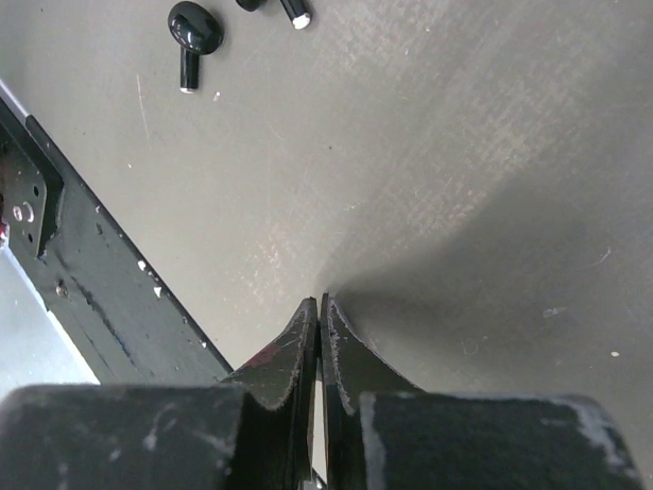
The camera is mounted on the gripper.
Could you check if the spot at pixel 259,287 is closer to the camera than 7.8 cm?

no

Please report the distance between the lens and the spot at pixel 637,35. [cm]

8.7 cm

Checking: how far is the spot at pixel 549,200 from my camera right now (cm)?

10.4 cm

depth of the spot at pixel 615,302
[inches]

4.0 in

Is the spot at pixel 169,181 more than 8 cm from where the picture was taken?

yes

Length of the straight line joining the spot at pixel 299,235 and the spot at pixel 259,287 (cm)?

3.4 cm

